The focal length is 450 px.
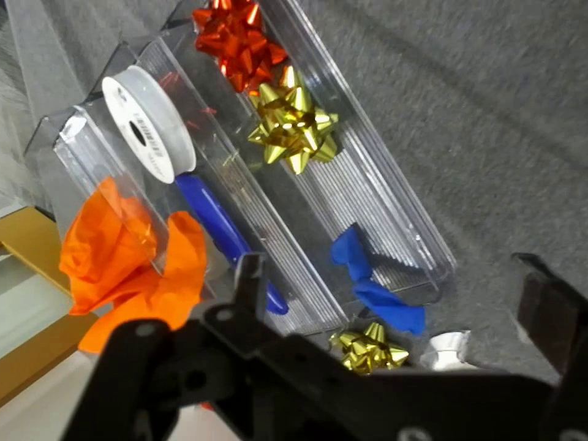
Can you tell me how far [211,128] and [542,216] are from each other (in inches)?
9.22

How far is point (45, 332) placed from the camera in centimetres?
193.1

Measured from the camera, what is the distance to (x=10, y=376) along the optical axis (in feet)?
5.834

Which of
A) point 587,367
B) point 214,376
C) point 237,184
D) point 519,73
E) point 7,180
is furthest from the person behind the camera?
point 7,180

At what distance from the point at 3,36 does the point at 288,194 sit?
199.7 cm

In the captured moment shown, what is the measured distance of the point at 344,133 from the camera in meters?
0.309

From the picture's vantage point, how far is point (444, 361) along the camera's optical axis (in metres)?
0.349

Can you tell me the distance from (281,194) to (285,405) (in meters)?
0.273

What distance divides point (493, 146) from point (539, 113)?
30 millimetres

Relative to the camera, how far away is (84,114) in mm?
359

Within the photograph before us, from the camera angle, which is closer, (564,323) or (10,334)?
(564,323)

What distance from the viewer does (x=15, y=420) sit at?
1711mm

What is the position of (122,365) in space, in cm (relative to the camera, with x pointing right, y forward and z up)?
(-3.6, 9.5, -3.0)

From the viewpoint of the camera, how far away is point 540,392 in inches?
3.48

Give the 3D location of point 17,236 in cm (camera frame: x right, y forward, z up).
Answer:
(-138.0, 228.0, -7.8)

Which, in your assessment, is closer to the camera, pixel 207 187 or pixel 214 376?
pixel 214 376

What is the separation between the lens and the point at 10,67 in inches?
74.93
